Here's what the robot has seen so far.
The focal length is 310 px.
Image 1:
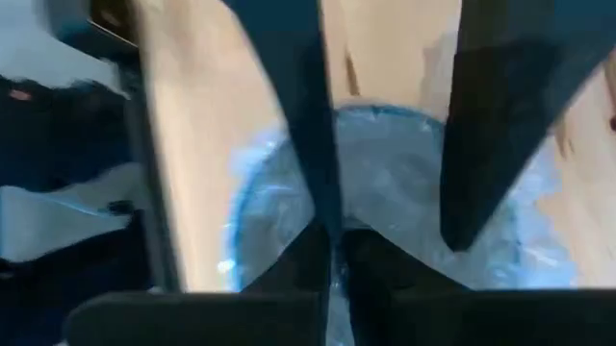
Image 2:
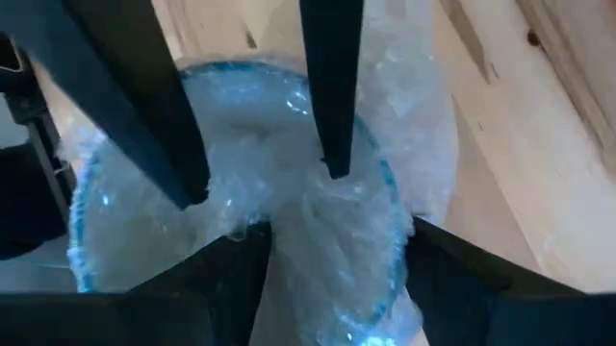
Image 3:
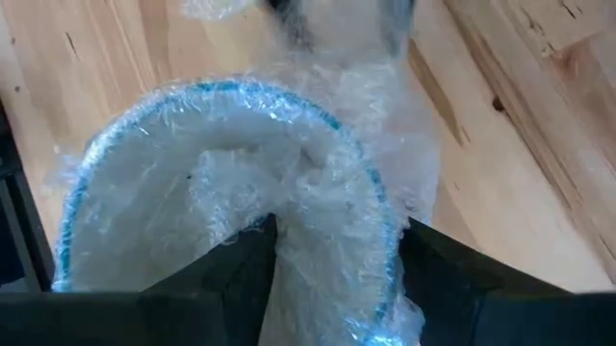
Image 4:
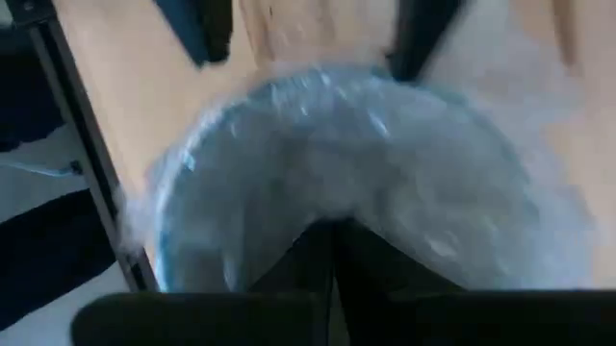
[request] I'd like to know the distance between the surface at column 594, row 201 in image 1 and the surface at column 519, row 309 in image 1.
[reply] around 18.4 cm
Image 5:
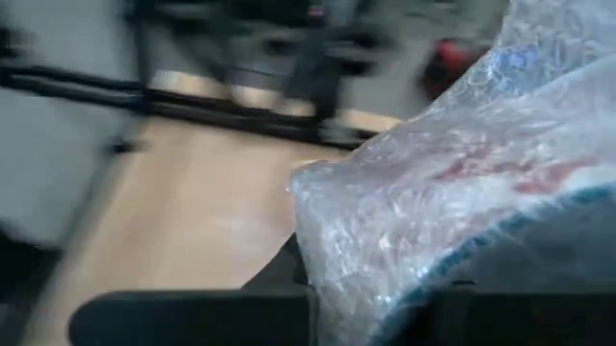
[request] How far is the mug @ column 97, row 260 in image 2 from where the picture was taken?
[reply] around 9.0 cm
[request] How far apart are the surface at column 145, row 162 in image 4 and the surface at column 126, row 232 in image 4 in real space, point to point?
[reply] around 4.3 cm
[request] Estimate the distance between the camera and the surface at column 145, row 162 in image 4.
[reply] around 16.3 cm
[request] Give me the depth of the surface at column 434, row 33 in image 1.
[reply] around 18.2 cm
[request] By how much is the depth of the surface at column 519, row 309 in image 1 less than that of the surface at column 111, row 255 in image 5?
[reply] 39.0 cm
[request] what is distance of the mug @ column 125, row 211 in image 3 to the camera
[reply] around 10.3 cm
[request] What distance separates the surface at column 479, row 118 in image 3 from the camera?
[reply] around 17.0 cm
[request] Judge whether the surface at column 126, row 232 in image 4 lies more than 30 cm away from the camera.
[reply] no
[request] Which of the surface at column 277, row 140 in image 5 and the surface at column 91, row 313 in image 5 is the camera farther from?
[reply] the surface at column 277, row 140 in image 5
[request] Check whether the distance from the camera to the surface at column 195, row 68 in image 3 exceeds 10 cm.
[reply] yes
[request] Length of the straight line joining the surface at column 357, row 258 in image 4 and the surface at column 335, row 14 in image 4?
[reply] around 11.9 cm
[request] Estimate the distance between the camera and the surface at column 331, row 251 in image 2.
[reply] around 9.4 cm
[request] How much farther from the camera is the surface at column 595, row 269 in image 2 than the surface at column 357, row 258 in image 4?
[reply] 6.7 cm
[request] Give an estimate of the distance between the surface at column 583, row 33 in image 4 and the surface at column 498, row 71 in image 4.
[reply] around 3.9 cm
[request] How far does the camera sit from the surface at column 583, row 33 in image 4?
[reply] around 14.2 cm
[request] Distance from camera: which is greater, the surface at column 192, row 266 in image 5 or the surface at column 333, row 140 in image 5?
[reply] the surface at column 333, row 140 in image 5
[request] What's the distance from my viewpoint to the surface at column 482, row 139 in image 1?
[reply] around 7.3 cm
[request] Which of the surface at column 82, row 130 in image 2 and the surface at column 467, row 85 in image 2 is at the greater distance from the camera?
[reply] the surface at column 82, row 130 in image 2
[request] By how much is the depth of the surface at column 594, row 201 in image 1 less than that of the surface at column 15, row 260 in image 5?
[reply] 21.9 cm
